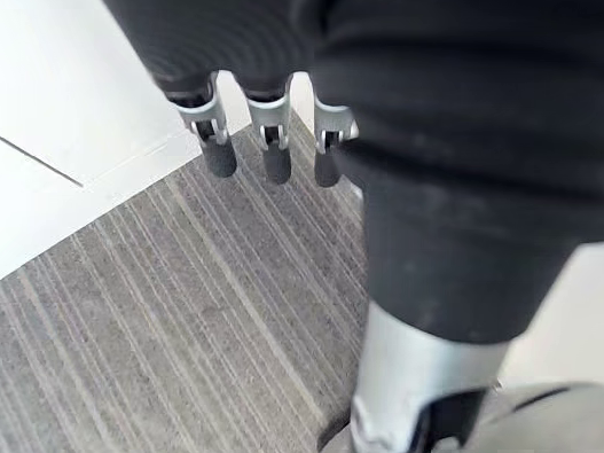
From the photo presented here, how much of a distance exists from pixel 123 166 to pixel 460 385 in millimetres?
588

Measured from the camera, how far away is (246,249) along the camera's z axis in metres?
0.587

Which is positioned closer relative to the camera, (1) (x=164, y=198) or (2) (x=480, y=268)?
(2) (x=480, y=268)

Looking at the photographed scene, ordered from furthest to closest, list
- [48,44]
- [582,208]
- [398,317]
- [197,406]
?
[197,406], [48,44], [398,317], [582,208]

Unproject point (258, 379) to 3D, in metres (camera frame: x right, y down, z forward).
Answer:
(-0.066, 0.234, 0.546)

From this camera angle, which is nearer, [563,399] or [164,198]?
[563,399]

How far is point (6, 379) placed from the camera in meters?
0.567

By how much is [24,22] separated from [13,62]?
45 mm

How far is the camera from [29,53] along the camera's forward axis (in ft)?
1.058

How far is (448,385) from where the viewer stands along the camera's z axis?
8.1 cm

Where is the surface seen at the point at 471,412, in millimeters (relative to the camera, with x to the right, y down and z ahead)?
(43, 47, 86)

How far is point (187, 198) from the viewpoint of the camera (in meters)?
0.611

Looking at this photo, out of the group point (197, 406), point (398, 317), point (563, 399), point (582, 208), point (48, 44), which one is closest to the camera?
point (582, 208)

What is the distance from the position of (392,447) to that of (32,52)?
1.348 feet

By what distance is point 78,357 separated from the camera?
1.857ft

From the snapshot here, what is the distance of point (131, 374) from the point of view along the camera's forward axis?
557mm

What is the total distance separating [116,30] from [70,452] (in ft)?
1.930

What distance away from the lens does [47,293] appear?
0.588 m

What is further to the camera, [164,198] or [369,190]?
[164,198]

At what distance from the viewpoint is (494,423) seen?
135 mm

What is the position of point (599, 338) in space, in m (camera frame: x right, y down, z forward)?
(0.267, 0.100, 0.296)

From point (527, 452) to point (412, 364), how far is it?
85 millimetres

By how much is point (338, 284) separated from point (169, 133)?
356 millimetres
